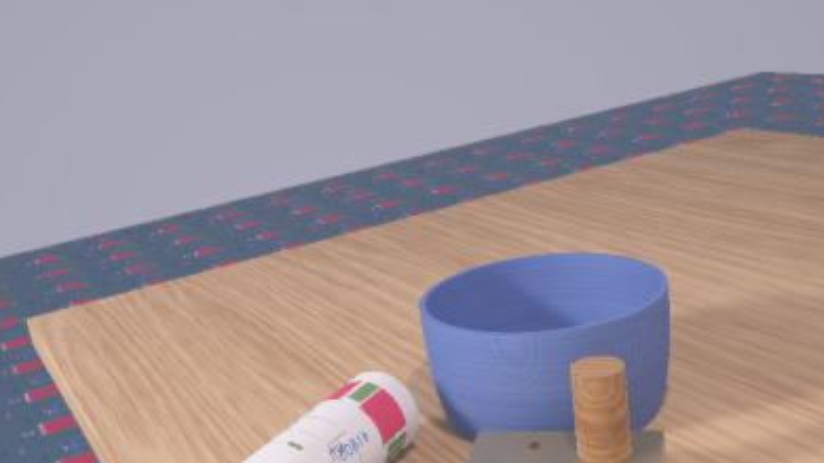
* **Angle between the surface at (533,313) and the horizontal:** 84 deg
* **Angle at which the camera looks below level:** 15 deg
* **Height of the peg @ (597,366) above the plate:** 4.9 cm
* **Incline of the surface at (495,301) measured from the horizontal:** 87 deg
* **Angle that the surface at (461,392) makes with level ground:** 84 deg
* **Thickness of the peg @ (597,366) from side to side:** 2.8 cm
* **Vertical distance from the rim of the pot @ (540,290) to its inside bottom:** 7.7 cm
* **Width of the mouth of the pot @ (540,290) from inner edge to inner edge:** 14.6 cm
